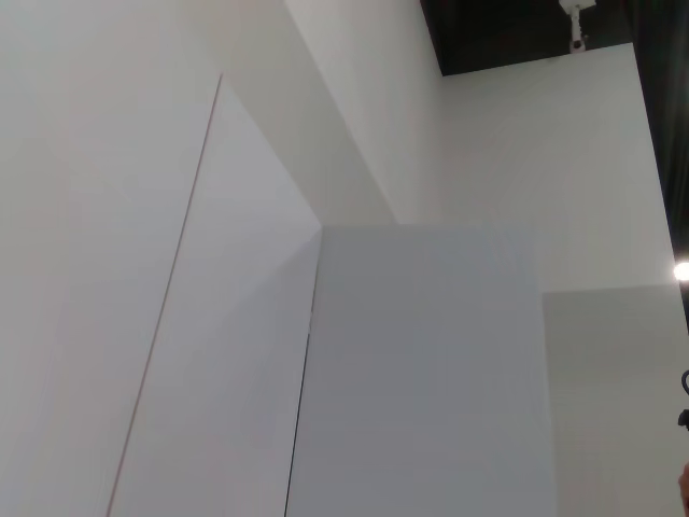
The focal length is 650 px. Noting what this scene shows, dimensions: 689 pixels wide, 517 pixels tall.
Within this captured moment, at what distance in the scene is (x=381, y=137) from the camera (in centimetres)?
178.8

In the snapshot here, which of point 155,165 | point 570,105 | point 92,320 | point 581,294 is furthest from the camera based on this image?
point 570,105

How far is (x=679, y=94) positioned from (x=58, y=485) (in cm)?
400.7

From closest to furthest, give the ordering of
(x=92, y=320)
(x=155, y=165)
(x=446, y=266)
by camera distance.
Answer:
(x=92, y=320), (x=155, y=165), (x=446, y=266)

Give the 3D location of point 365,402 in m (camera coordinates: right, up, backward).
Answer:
(0.044, -0.220, -1.027)

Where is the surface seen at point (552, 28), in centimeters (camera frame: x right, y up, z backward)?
(85.4, 92.7, -262.7)

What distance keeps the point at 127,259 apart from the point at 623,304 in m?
1.67

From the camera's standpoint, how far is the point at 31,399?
1.810 ft

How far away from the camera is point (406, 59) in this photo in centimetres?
215.8

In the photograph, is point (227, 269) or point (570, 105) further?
point (570, 105)

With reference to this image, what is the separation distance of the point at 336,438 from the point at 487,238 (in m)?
0.43

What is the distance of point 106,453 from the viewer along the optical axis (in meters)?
0.63

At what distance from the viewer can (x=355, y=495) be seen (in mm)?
952

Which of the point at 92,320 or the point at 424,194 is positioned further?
the point at 424,194

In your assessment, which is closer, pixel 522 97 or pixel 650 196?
pixel 650 196

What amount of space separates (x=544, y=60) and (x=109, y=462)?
95.39 inches

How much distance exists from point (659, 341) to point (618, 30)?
4.287 feet

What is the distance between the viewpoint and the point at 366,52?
1.75 m

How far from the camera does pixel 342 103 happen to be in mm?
1526

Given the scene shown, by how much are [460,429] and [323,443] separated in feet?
0.68

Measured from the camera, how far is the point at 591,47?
2549 mm

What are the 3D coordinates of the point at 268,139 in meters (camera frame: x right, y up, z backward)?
(-0.120, 0.213, -1.141)

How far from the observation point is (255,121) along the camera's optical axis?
43.50 inches
